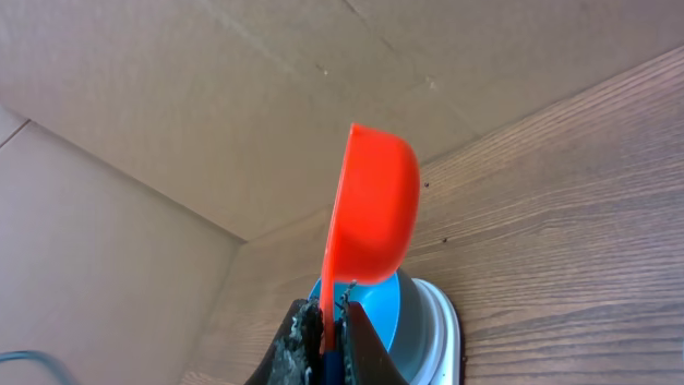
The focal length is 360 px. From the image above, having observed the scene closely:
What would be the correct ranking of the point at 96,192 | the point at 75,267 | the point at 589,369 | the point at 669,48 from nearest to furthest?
the point at 589,369
the point at 669,48
the point at 75,267
the point at 96,192

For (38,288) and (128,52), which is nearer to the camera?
(128,52)

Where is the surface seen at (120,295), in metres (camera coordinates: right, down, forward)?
(-0.534, 0.248, 0.845)

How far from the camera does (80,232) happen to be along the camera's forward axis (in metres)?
0.816

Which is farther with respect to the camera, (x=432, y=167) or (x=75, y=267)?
(x=75, y=267)

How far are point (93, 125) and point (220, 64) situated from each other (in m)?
0.417

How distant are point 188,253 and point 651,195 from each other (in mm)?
973

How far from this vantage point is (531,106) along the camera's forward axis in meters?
0.447

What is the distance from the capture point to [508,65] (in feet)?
1.353

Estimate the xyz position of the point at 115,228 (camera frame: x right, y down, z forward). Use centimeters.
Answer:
(-55.9, 8.9, 86.2)

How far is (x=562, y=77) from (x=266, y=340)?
0.630 metres

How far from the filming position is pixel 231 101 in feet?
1.894

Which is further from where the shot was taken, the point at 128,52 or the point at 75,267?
the point at 75,267

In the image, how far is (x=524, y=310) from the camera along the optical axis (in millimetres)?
332

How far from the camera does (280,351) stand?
66 millimetres

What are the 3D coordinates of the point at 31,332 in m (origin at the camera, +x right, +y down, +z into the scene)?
(-0.651, 0.293, 0.732)

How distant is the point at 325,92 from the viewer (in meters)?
0.513

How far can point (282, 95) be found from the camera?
53.9 centimetres

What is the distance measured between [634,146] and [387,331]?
304mm

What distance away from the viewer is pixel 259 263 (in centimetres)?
90.5

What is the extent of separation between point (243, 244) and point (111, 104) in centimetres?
54.6

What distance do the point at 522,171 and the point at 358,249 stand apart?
387 millimetres

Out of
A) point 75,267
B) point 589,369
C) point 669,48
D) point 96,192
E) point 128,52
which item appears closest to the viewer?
point 589,369
